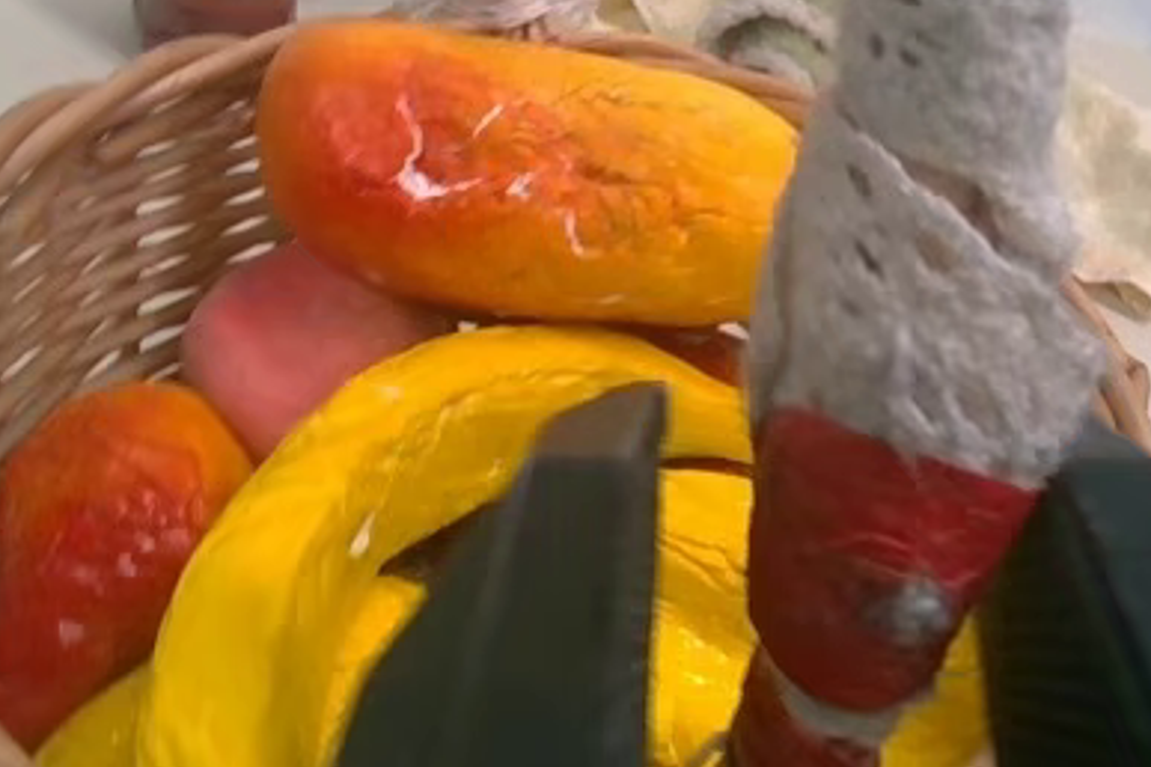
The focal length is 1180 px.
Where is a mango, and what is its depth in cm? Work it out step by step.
Location: (471, 173)
Edges: (496, 312), (540, 45)
Size in pixels = sqrt((540 - 496)^2 + (312 - 45)^2) = 271 px
True size ≈ 5.0 cm
Distance from the camera = focal length * true size / size in pixels = 1180 * 5.0 / 271 = 21.8 cm
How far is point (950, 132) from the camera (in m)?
0.066
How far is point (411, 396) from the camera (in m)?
0.183
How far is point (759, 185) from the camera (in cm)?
21.5
